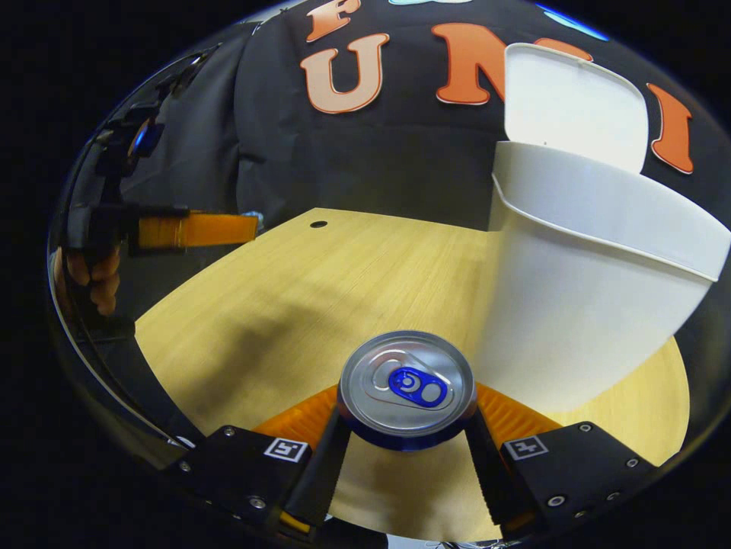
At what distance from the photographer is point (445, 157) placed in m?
0.52

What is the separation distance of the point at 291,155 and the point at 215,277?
1.624 ft

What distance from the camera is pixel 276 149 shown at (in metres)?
0.67

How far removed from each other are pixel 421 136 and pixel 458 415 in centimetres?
62.5

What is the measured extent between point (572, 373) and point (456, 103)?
0.60 meters

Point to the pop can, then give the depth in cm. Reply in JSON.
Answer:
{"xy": [406, 390], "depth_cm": 10.1}

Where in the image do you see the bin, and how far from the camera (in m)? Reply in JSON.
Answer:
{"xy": [584, 290], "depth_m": 0.104}

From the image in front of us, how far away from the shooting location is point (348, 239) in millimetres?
611

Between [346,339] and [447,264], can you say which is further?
[447,264]

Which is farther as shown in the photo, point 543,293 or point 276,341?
point 276,341

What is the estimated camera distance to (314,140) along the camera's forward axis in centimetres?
65.6

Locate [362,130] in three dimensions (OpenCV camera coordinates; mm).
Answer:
(-26, -445, 565)

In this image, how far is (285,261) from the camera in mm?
540

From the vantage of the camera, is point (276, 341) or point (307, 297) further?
point (307, 297)

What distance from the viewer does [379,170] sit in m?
0.64

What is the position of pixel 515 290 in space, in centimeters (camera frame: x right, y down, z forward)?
(10.1, 1.2, 14.5)

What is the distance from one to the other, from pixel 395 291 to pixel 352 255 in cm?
16.5

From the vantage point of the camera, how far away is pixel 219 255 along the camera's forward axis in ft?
2.35

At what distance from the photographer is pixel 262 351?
1.055 feet
